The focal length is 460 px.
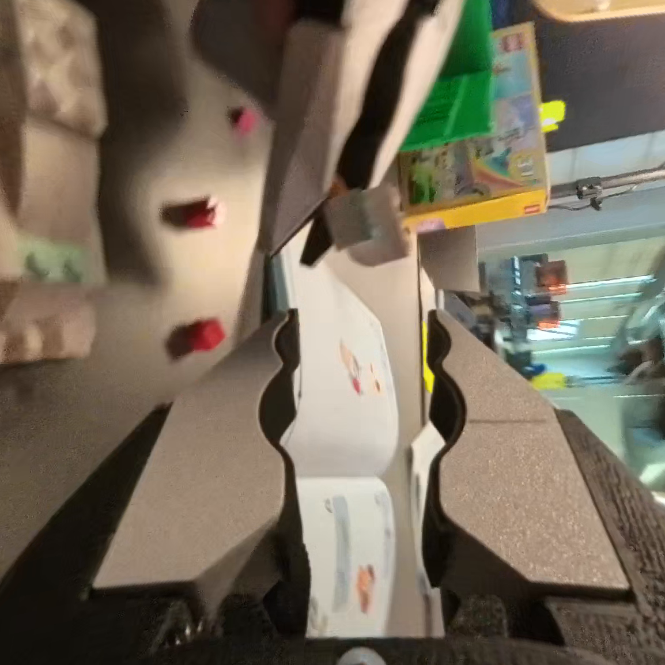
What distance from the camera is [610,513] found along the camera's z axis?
68 mm

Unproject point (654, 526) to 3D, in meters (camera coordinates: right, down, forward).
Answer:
(0.049, 0.030, 0.065)

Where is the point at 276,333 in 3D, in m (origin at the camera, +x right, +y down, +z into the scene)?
(-0.013, 0.001, 0.121)

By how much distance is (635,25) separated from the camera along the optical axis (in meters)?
1.597

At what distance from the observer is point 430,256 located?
2.057 feet

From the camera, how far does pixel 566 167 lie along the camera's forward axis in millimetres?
4686

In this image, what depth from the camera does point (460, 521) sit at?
0.225ft

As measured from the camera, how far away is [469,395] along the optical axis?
95mm

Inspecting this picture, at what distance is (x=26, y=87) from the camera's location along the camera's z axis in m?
0.094

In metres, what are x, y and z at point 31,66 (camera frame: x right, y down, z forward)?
(-0.055, -0.049, 0.094)

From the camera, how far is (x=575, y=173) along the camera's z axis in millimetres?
4719

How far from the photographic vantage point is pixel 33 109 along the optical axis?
3.75 inches

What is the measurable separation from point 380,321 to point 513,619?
31.3 centimetres
